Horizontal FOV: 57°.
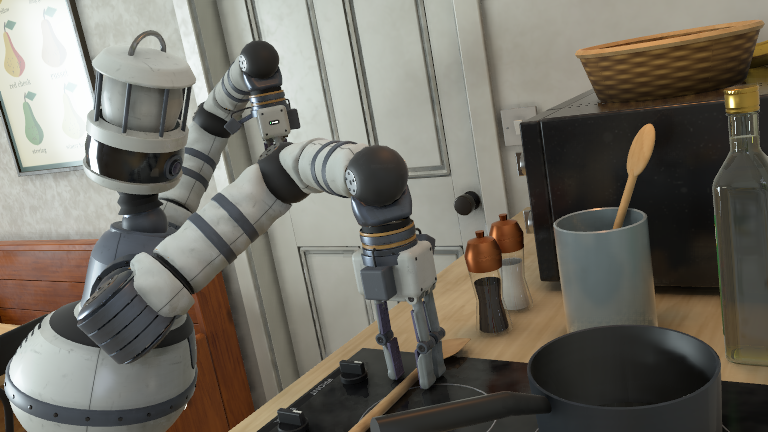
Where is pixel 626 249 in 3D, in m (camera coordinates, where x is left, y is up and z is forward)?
(-0.274, -0.038, 0.795)

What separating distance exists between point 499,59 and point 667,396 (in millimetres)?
1056

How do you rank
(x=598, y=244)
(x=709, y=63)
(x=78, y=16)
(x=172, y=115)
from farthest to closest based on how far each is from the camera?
(x=78, y=16) → (x=172, y=115) → (x=709, y=63) → (x=598, y=244)

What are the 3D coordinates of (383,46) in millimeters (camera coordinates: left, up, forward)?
(1, 443, 1837)

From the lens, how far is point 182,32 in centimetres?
205.4

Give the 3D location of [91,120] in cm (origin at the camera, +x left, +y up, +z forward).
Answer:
(42.9, 14.0, 102.9)

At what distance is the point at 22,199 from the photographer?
2780 millimetres

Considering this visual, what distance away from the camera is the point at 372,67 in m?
1.873

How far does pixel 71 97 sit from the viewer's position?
7.930 ft

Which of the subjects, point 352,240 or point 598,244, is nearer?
point 598,244

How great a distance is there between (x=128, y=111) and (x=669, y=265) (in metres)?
0.784

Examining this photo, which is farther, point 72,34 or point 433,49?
point 72,34

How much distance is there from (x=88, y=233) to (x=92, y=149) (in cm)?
171.7

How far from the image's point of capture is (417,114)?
1.841 meters

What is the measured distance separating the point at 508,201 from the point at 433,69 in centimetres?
39.2

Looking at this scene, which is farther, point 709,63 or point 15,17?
point 15,17

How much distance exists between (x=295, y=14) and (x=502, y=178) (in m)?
0.769

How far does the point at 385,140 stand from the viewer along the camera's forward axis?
6.286ft

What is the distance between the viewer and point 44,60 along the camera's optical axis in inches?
95.98

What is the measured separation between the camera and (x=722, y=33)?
2.969ft

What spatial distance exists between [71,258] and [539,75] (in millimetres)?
1889

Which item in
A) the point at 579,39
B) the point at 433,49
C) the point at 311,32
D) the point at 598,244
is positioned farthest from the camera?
the point at 311,32

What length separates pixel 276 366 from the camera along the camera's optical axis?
2.272 m
